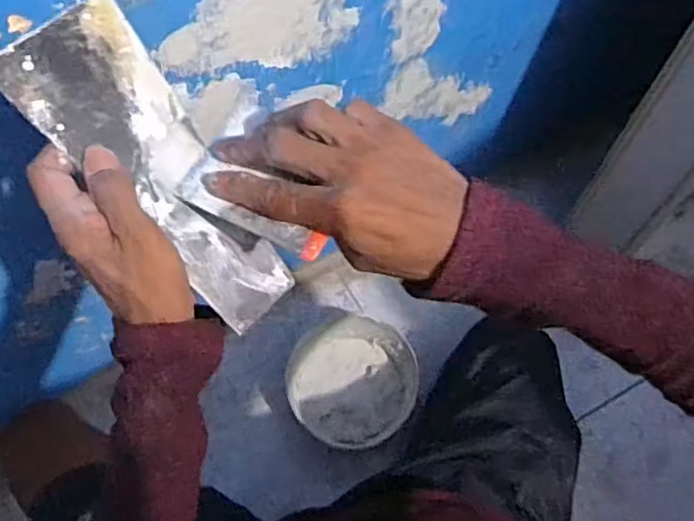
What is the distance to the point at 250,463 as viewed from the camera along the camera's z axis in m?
0.94

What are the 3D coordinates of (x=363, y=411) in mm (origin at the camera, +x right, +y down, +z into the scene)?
(23, 219, 942)

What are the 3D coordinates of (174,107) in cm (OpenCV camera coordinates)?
(-10.6, -9.4, 38.7)

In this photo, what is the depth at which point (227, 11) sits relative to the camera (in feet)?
1.62

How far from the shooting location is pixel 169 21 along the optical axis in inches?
18.51

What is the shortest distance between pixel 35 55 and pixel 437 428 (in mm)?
694

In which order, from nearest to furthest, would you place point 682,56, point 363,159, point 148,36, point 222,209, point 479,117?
point 363,159 < point 222,209 < point 148,36 < point 682,56 < point 479,117

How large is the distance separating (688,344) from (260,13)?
1.264 feet

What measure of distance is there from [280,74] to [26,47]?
0.925ft

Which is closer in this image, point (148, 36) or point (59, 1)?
point (59, 1)

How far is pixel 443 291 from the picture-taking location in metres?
0.36

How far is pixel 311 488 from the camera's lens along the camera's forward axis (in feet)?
3.05

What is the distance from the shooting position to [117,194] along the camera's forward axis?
35.2 centimetres

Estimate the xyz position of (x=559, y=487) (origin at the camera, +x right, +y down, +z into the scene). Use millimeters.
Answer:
(238, 255, 750)

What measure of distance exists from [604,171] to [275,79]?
501 millimetres

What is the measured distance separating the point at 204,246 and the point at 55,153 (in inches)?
4.04

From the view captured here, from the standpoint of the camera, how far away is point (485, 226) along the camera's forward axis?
348mm

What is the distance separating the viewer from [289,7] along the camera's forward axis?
53.2 centimetres

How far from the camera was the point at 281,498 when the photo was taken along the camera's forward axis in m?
0.93

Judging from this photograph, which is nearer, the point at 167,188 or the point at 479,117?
the point at 167,188

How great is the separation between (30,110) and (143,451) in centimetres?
20.7

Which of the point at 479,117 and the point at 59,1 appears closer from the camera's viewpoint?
the point at 59,1

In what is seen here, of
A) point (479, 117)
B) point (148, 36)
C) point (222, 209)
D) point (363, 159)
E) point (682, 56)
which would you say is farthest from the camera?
point (479, 117)
